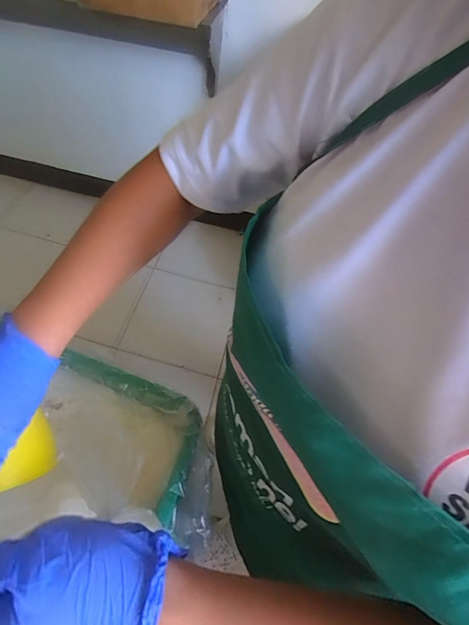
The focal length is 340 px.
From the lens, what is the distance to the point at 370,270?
0.584 feet

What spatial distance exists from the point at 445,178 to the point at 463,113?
2.9 cm

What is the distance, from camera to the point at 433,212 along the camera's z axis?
0.16 m

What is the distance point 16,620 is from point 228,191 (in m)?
0.30

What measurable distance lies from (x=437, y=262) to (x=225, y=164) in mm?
168

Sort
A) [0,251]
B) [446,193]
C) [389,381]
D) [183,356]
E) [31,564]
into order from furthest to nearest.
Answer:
1. [0,251]
2. [183,356]
3. [31,564]
4. [389,381]
5. [446,193]

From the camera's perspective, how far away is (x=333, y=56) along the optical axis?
0.585ft

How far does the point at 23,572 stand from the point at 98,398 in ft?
1.22

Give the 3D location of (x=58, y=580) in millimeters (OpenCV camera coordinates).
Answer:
(-97, 142, 202)

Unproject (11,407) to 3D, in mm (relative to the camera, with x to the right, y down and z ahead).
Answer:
(-149, 61, 228)

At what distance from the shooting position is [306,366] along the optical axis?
21.0 centimetres

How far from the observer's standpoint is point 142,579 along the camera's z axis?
0.696ft

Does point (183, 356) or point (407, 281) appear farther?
point (183, 356)

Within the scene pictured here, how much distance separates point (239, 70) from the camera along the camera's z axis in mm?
1092

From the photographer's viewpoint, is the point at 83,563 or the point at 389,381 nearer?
the point at 389,381

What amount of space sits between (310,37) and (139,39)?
2.905 feet

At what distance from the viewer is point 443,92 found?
0.15 meters

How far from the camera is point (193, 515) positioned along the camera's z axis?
0.50 m

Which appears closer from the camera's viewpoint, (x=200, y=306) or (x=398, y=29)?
(x=398, y=29)

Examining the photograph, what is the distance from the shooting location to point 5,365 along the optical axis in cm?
23.1

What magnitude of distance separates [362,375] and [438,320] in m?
0.05

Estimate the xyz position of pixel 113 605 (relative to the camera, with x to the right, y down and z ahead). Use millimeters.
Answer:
(-67, 155, 207)

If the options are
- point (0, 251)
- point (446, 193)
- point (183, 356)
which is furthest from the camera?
point (0, 251)
